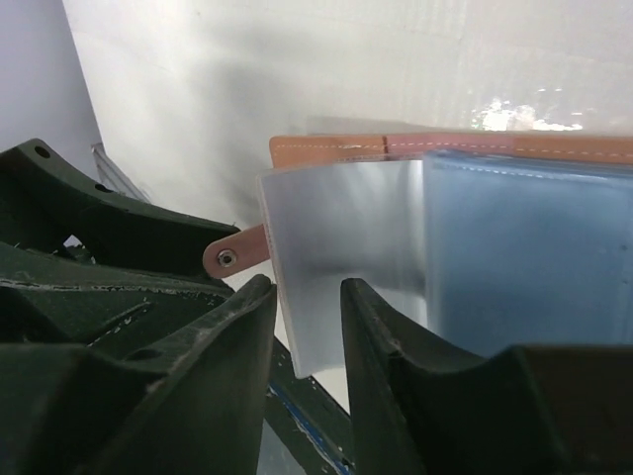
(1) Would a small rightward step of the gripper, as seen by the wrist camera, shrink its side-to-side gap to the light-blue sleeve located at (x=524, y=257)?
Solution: Yes.
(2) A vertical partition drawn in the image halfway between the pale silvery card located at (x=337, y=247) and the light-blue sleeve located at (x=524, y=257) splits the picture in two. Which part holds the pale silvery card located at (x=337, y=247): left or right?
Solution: Left.
